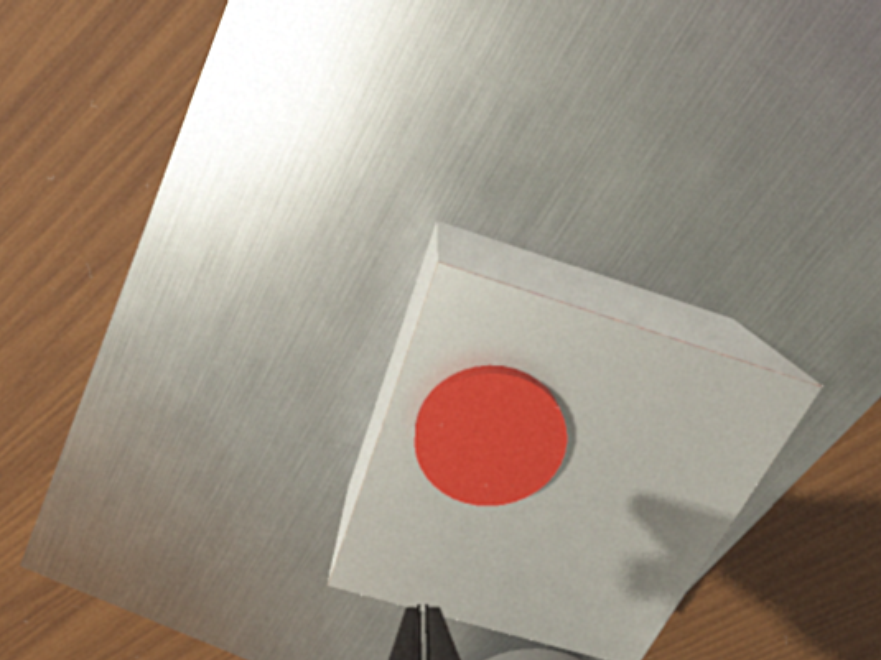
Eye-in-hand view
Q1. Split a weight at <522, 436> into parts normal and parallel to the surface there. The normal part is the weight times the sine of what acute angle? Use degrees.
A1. 90 deg

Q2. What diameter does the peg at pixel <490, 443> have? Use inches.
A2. 2 in

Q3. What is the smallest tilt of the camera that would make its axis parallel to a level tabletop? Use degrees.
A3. 71 deg

